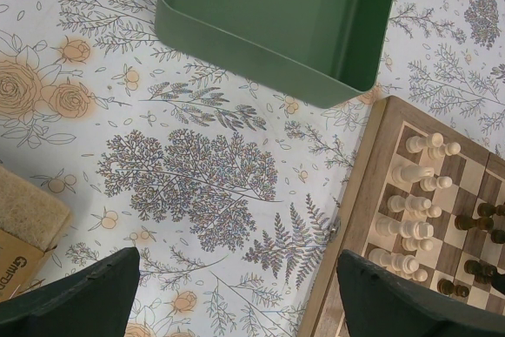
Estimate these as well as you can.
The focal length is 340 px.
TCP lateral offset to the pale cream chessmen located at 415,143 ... Right: 6.8 in.
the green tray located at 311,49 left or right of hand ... Right.
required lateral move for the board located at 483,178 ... Right.
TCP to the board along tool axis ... 7.3 in.
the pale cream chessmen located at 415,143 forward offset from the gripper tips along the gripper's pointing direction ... 7.2 in.
